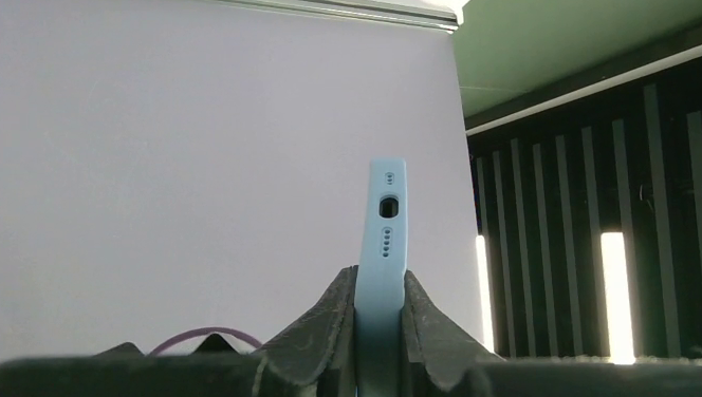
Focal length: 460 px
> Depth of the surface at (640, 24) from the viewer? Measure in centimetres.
About 143.1 centimetres.
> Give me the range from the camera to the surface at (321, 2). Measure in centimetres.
About 84.9 centimetres.
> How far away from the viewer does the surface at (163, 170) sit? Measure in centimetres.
About 73.7 centimetres.
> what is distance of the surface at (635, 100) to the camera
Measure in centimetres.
About 179.5 centimetres.
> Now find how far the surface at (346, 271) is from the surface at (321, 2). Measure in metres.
About 0.811 metres.
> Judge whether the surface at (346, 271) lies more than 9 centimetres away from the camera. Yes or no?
Yes.
